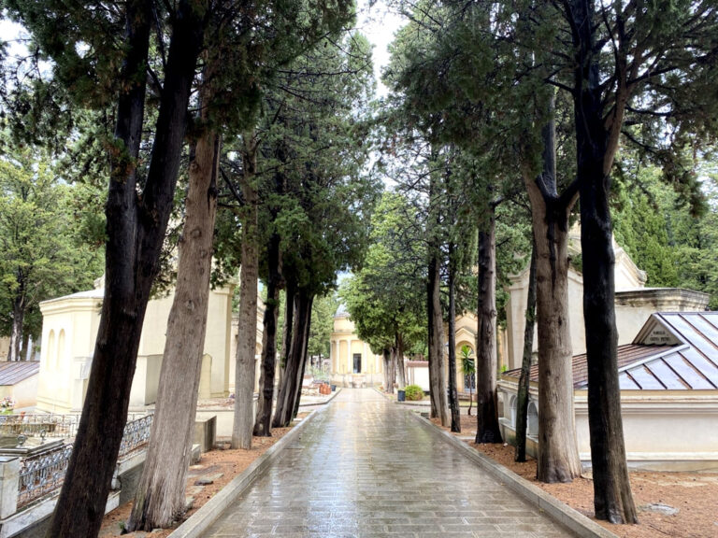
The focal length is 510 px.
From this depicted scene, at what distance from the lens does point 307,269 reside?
1662 centimetres

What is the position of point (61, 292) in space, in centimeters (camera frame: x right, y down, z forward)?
(-1889, 151, 3212)

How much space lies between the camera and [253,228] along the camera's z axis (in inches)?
469

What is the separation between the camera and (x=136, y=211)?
5215 mm

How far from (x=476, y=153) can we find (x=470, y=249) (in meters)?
6.50

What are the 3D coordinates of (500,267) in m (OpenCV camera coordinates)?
(5.17, -0.05, 18.50)

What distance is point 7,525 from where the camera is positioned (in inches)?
197

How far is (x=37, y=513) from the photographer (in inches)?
215

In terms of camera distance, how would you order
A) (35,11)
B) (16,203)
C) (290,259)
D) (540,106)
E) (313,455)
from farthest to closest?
(16,203)
(290,259)
(313,455)
(540,106)
(35,11)

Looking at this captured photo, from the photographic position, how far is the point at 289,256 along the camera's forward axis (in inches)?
633

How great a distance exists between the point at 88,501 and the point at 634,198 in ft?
111

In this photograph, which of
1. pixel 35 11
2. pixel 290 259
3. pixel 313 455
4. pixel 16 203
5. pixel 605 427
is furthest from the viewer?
pixel 16 203

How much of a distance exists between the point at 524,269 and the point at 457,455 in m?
9.79

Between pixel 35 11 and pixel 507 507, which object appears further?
pixel 507 507

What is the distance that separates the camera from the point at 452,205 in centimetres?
1606

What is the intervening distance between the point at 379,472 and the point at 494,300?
5.74 meters

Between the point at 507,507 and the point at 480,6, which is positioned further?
the point at 480,6

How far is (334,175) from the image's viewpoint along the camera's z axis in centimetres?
1557

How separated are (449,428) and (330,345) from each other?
50.6m

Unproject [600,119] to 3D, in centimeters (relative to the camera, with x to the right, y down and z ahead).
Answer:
(353, -219, 739)

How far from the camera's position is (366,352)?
6444 cm

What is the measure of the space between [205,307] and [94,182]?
3.72 m

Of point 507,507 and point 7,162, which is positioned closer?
point 507,507
